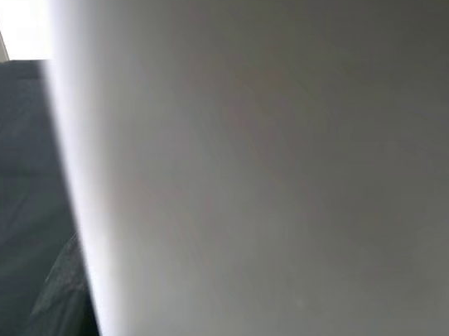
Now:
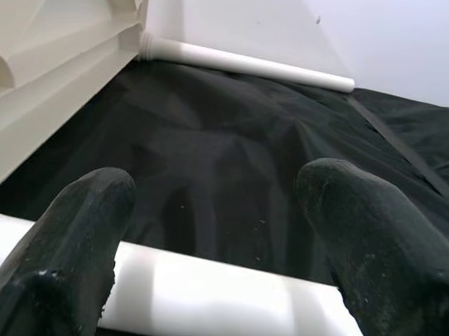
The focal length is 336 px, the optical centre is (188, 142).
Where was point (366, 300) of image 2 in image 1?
on the gripper
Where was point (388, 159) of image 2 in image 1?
out of view
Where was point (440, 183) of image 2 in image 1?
out of view
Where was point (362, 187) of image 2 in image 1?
on the gripper
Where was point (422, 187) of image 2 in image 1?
out of view
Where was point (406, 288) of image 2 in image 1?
on the gripper
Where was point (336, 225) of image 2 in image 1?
on the gripper
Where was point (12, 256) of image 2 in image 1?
on the gripper
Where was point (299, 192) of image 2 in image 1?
on the gripper
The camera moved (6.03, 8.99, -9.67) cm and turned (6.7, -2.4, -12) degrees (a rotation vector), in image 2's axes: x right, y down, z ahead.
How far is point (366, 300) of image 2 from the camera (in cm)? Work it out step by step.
Same point in image 1: it moves with the camera, so can't triangulate
Depth by eye ≈ 6.8 cm
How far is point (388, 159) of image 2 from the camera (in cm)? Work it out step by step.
Same point in image 1: out of view, so can't triangulate
Depth by eye ≈ 36.5 cm
